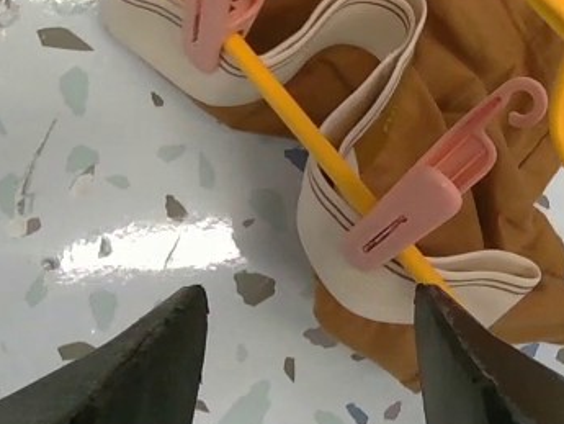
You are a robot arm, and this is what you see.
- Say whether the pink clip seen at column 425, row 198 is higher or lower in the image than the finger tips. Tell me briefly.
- In the image, the pink clip seen at column 425, row 198 appears higher than the finger tips.
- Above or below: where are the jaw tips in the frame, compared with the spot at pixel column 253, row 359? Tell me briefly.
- The jaw tips appear above the spot at pixel column 253, row 359 in the frame.
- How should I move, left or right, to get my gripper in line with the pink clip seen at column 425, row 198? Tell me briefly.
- Confirmed: right.
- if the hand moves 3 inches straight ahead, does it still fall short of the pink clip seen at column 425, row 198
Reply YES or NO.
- NO
